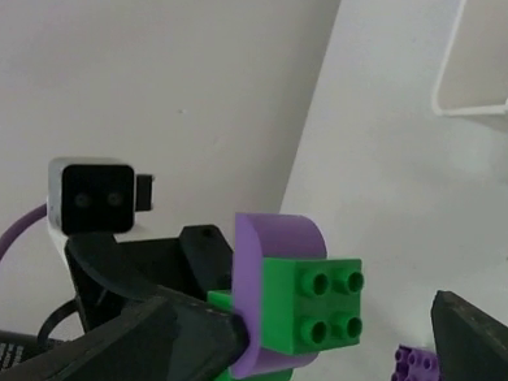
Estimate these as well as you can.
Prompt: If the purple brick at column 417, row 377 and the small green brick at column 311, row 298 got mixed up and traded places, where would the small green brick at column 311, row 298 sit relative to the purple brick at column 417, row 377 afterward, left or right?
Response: right

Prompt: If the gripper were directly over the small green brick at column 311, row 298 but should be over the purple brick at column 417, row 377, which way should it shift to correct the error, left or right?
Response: right

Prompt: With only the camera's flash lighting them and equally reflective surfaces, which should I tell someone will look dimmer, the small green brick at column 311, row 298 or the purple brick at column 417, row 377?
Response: the purple brick

